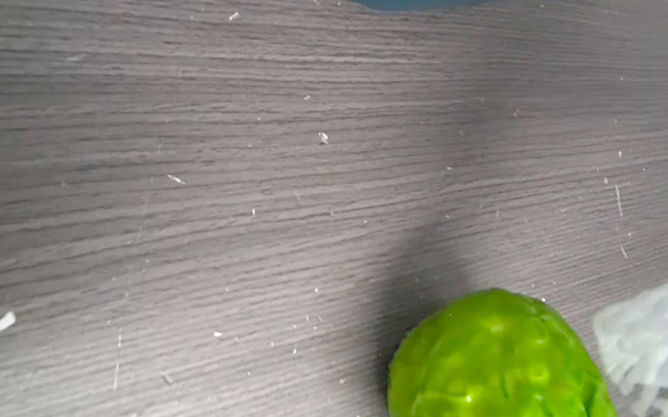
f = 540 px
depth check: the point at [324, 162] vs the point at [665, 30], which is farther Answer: point at [665, 30]
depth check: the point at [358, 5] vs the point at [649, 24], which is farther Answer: point at [649, 24]
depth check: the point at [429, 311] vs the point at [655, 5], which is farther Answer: point at [655, 5]
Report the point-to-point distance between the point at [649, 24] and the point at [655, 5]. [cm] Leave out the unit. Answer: 1.5
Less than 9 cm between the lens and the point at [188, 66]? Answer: No
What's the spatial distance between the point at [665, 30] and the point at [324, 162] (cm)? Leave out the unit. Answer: 28.7
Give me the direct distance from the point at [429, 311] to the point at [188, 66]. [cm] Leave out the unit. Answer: 13.7
